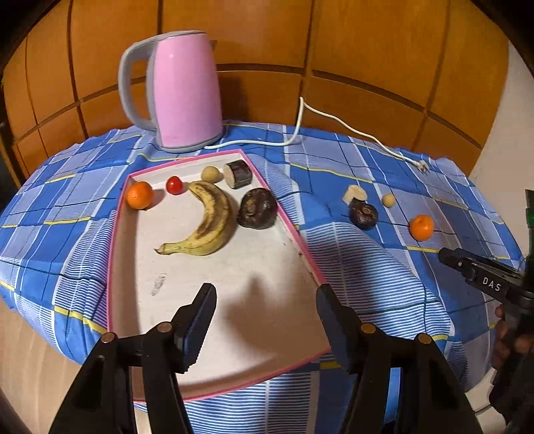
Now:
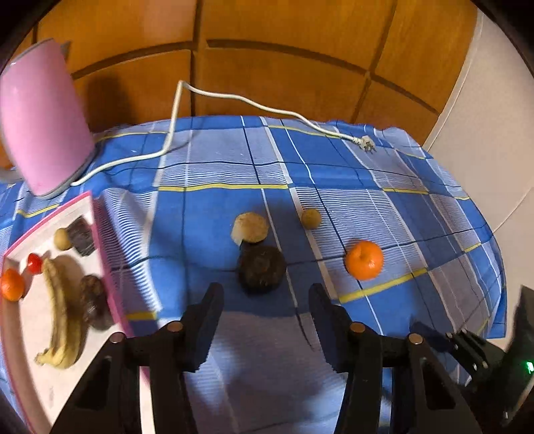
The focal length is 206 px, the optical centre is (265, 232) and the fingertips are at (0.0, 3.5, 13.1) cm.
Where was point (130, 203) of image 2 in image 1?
[273, 165]
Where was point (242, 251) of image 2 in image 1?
[353, 204]
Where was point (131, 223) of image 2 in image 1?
[281, 174]
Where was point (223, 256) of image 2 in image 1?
[339, 208]
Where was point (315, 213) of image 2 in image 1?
[390, 198]
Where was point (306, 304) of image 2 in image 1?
[388, 243]
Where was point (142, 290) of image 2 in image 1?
[289, 212]
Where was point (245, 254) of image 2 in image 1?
[356, 204]
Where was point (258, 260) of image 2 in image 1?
[364, 208]
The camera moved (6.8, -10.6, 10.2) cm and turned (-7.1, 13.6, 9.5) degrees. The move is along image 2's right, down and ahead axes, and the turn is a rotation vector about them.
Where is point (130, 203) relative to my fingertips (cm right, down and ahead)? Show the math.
In image 1: (273, 165)
Lens distortion: too large to triangulate
Depth ≈ 19.0 cm
Right of the camera ≈ -14.8 cm
Down from the camera ≈ -3.2 cm
From the fingertips = (right, down, depth) - fingertips = (-14.8, -3.2, 19.0) - (0.0, 3.5, 13.1) = (-14.8, -6.7, 5.9) cm
Would closing now pinch that exact spot? no
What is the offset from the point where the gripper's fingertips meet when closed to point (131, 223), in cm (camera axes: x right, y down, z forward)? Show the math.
In image 1: (281, 174)
Lens distortion: too large to triangulate
Depth ≈ 16.8 cm
Right of the camera ≈ -12.9 cm
Down from the camera ≈ -0.9 cm
From the fingertips = (right, down, depth) - fingertips = (-12.9, -0.9, 16.8) - (0.0, 3.5, 13.1) = (-12.9, -4.4, 3.7) cm
Would closing now pinch that exact spot? no
